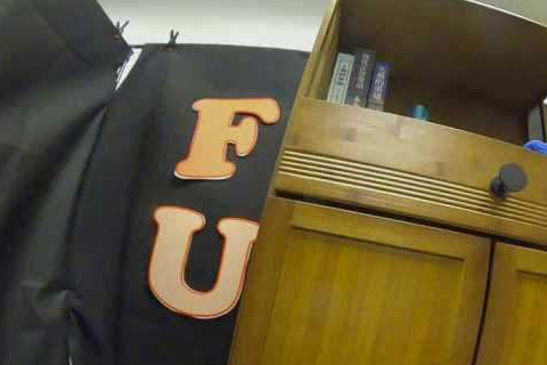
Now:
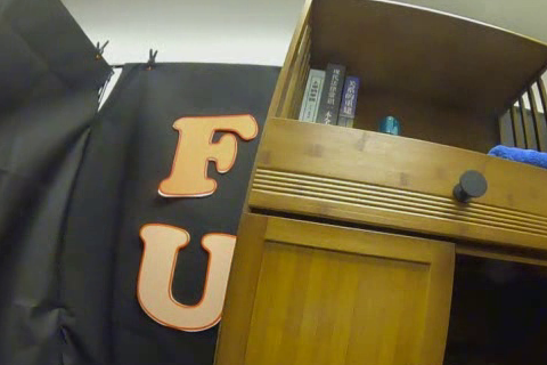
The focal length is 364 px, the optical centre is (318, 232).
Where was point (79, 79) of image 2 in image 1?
[97, 57]
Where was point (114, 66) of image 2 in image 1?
[133, 46]
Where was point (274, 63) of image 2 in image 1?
[299, 47]
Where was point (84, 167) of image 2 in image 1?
[100, 147]
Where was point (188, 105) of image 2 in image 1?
[208, 87]
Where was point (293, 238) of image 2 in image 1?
[321, 226]
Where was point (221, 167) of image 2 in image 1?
[241, 150]
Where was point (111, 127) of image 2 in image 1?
[128, 106]
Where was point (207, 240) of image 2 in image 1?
[224, 224]
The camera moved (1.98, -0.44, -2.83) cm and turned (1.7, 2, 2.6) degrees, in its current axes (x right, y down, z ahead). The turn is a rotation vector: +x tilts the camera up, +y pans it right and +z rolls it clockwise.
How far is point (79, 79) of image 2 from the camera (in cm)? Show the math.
Same point in image 1: (97, 57)
Lens distortion: too large to triangulate
Estimated depth ~ 95.5 cm
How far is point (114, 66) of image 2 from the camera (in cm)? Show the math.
Same point in image 1: (133, 46)
Lens distortion: too large to triangulate
Estimated depth ~ 113.0 cm
